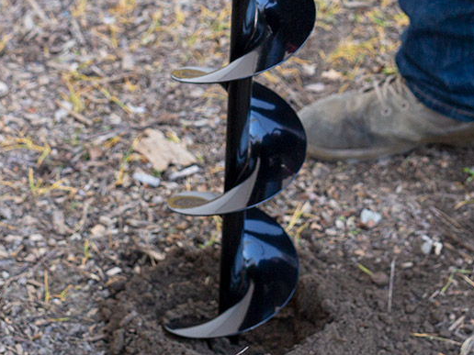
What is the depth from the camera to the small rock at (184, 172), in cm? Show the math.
Edge pixels: (168, 178), (199, 167)
Actual size across the view ~ 8.4 cm
Size in pixels = sqrt((199 - 168)**2 + (178 - 167)**2) = 33 px
Focal length ~ 860 px
Depth = focal length * actual size / size in pixels = 860 * 8.4 / 33 = 218.9 cm
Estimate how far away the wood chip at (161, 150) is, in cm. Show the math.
Edge pixels: (146, 128), (183, 166)
Actual size across the view ~ 13.5 cm
Size in pixels = sqrt((183 - 146)**2 + (166 - 128)**2) = 53 px
Depth = focal length * actual size / size in pixels = 860 * 13.5 / 53 = 219.1 cm
